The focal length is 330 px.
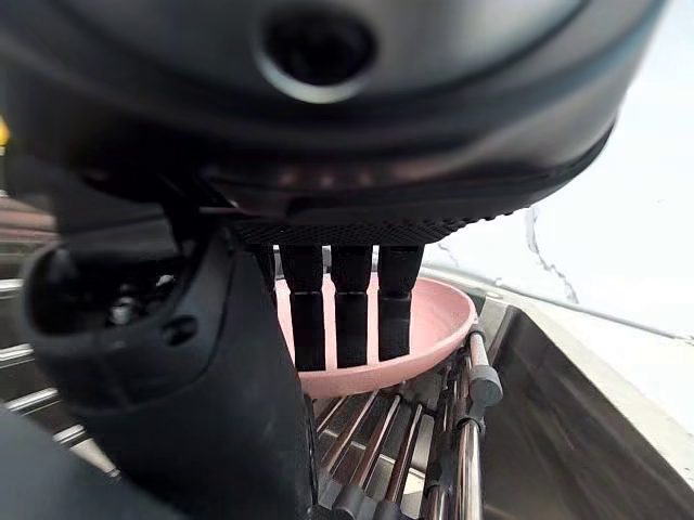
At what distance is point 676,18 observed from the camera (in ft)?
1.179

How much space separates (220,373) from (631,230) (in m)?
0.537

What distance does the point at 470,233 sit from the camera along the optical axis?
496 mm

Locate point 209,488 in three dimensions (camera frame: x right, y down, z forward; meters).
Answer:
(-0.026, 0.041, 0.061)

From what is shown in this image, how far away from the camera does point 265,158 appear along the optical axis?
0.054m

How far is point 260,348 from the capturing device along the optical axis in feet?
0.215

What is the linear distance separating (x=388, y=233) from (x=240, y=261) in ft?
0.130

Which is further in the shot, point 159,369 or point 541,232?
point 541,232

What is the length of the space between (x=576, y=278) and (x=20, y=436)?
21.60 inches

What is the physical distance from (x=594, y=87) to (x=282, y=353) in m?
0.074

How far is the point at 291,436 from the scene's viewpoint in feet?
0.246

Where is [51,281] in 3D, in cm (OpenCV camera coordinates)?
(-4.6, 0.1, 5.1)

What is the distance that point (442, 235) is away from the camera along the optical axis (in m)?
0.088

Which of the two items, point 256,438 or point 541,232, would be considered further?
point 541,232

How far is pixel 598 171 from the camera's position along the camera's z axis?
42.0cm

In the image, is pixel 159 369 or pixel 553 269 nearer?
pixel 159 369

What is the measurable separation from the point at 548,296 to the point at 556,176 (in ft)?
1.581

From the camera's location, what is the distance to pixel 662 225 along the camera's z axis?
40.6 cm

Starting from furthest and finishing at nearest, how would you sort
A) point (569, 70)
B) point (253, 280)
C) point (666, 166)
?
1. point (666, 166)
2. point (253, 280)
3. point (569, 70)

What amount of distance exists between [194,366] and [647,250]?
0.551 m

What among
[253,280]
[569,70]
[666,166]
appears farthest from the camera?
[666,166]

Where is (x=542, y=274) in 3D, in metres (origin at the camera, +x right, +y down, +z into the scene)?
(0.282, 0.004, 0.468)

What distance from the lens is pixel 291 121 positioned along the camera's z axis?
0.164 ft
